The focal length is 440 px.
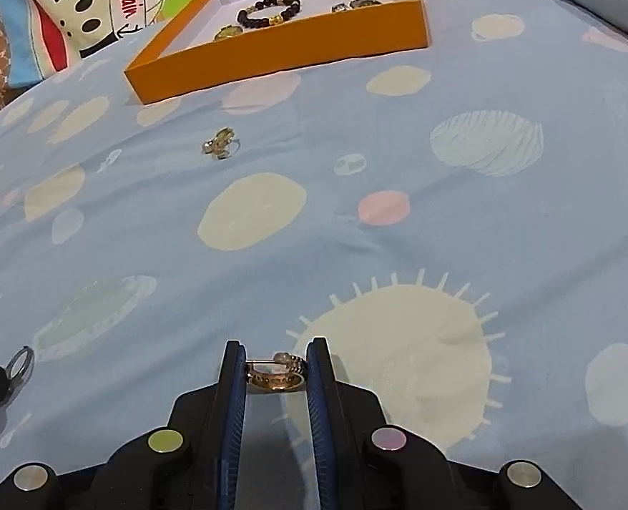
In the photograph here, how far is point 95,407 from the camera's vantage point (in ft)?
0.466

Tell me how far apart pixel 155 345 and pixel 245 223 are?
6.1cm

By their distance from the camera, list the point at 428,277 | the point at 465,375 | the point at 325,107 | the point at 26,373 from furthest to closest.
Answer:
the point at 325,107, the point at 26,373, the point at 428,277, the point at 465,375

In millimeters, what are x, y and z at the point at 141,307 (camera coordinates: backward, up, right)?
(-167, -21, -68)

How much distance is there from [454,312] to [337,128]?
0.112 m

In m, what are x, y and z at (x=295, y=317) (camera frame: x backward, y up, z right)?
(-0.145, -0.021, -0.006)

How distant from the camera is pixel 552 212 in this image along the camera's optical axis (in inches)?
5.57

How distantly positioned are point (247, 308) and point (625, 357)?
0.125 metres

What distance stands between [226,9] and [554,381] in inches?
17.11

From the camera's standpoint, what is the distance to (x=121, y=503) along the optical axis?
58mm

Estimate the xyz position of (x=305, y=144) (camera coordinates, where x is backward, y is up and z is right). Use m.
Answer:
(-0.204, 0.052, -0.003)

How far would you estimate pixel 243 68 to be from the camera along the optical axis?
265 millimetres

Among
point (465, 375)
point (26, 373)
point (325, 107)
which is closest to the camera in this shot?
point (465, 375)

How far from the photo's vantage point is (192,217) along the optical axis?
7.59 inches

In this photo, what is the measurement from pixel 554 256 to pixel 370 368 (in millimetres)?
70

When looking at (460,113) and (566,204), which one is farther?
(460,113)

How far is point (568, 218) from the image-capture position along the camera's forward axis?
138 mm

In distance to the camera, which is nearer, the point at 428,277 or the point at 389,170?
the point at 428,277

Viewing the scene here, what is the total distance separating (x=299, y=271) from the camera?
15.7 centimetres

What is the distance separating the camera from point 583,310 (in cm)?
11.7

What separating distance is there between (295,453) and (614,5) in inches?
11.40

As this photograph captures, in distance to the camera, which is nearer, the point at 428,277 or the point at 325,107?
the point at 428,277

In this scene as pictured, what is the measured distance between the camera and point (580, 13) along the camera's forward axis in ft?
0.735
